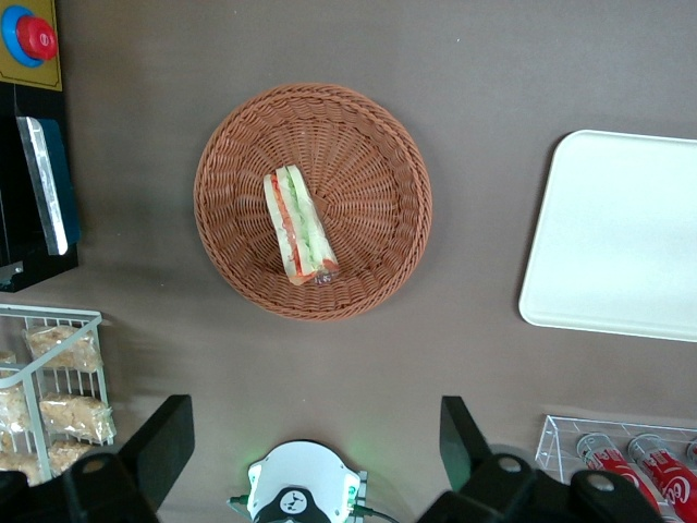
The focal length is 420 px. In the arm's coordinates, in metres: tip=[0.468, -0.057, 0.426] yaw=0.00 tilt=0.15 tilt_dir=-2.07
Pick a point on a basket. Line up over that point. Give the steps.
Basket: pixel (370, 142)
Where the gripper would land: (362, 216)
Offset right in the picture ≈ 0.011 m
Offset up in the picture ≈ 0.093 m
Picture right, in the arm's axes = (cos(yaw), sin(yaw)) = (cos(0.00), sin(0.00)) = (1.000, 0.000)
Picture up, in the arm's axes = (-sin(yaw), cos(yaw)) = (0.000, 1.000)
Move = offset right × picture right + offset up × picture up = 0.011 × (1.000, 0.000) + 0.093 × (0.000, 1.000) = (0.011, 0.093) m
Target = tip + move = (0.468, -0.057) + (0.011, 0.093) = (0.479, 0.036) m
Distance to move = √(0.011² + 0.093²) = 0.094 m
Lined up before the move (within 0.02 m)? 0.094 ≥ 0.02, so no
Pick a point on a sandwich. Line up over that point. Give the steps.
Sandwich: pixel (300, 222)
Where the gripper would land: (362, 216)
Offset right in the picture ≈ -0.069 m
Offset up in the picture ≈ 0.005 m
Picture right, in the arm's axes = (cos(yaw), sin(yaw)) = (cos(0.00), sin(0.00)) = (1.000, 0.000)
Picture up, in the arm's axes = (-sin(yaw), cos(yaw)) = (0.000, 1.000)
Move = offset right × picture right + offset up × picture up = -0.069 × (1.000, 0.000) + 0.005 × (0.000, 1.000) = (-0.069, 0.005) m
Target = tip + move = (0.468, -0.057) + (-0.069, 0.005) = (0.399, -0.052) m
Distance to move = √((-0.069)² + 0.005²) = 0.069 m
Lined up before the move (within 0.02 m)? 0.069 ≥ 0.02, so no
